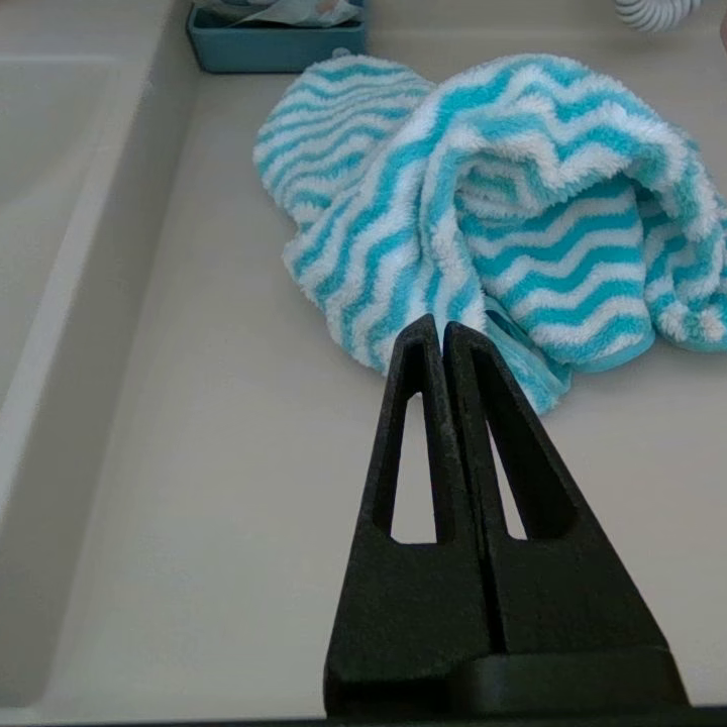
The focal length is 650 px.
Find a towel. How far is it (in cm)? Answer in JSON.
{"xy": [502, 203], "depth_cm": 28.0}
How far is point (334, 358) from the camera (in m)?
0.321
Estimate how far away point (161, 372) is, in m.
0.318
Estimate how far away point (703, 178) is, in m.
0.265
